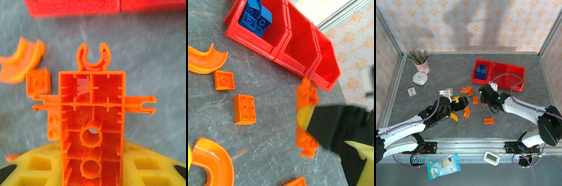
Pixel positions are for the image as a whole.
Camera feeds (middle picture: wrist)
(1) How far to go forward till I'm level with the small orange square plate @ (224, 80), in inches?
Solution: 6.9 in
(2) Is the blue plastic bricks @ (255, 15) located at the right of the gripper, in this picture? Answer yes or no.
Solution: No
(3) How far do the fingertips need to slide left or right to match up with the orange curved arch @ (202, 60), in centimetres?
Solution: Left: 10.0 cm
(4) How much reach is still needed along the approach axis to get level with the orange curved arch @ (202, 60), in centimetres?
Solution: 17.2 cm
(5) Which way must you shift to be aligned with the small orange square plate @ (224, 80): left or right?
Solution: Left
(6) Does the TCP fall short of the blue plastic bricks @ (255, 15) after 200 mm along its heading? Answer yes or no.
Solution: Yes
